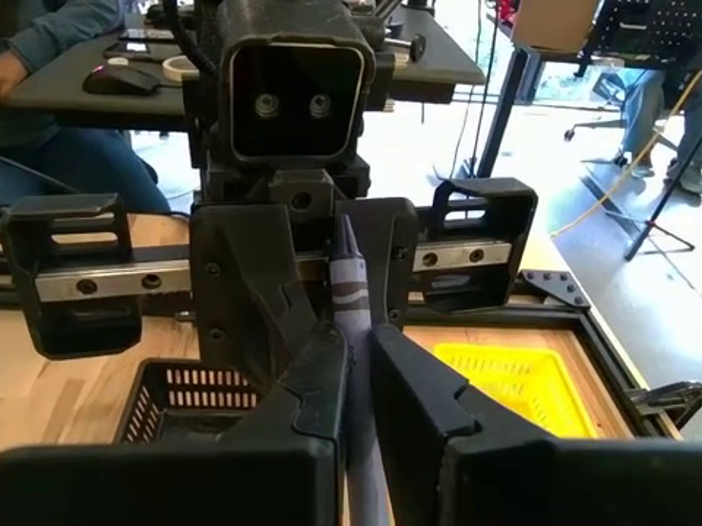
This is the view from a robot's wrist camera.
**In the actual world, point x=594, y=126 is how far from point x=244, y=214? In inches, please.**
141.2 inches.

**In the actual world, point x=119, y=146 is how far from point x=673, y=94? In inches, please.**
84.8 inches.

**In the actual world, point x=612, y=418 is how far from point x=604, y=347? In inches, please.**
3.1 inches.

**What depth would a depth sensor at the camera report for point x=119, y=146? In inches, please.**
43.0 inches.

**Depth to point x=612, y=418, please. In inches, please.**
17.7 inches.

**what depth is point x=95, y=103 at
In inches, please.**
29.1 inches.

